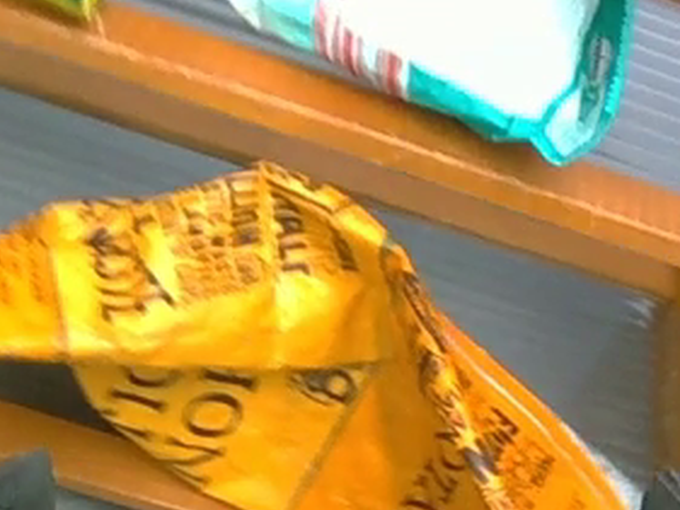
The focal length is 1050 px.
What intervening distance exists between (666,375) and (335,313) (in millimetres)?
207

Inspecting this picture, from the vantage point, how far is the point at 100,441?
345 millimetres

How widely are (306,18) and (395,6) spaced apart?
0.071ft

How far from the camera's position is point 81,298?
248 millimetres

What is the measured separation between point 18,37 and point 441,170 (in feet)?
0.354

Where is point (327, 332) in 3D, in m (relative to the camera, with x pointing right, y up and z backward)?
(-0.003, -0.021, -0.282)

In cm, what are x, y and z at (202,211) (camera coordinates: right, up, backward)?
(-3.4, 1.0, -26.3)

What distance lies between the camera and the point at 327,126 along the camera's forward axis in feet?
0.857

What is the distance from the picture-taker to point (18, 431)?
341mm

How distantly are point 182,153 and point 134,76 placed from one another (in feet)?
0.663

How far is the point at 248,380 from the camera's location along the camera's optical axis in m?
0.308

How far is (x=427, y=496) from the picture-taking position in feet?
1.006

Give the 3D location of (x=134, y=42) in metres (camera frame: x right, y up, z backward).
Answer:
(-0.050, 0.051, -0.262)

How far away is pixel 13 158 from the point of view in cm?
43.9

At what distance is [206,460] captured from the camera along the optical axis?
321 millimetres

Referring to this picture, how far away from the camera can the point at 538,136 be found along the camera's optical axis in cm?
25.1

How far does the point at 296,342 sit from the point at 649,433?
0.208 meters
